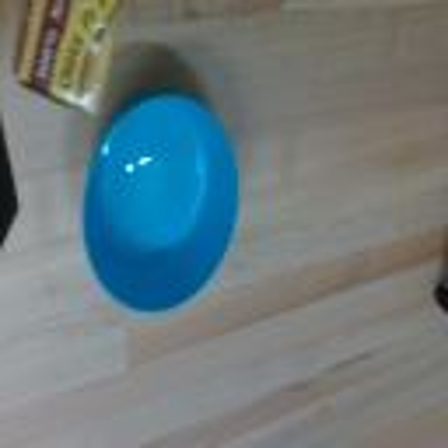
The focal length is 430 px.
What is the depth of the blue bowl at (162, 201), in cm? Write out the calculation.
Real size ≈ 13.7 cm
Edge pixels: (85, 203), (236, 203)
Size in pixels = 236 − 85 = 151 px
Depth = focal length × real size / size in pixels = 430 × 13.7 / 151 = 39.0 cm
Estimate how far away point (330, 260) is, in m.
0.493
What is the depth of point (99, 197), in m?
0.391
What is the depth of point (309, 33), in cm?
41.1
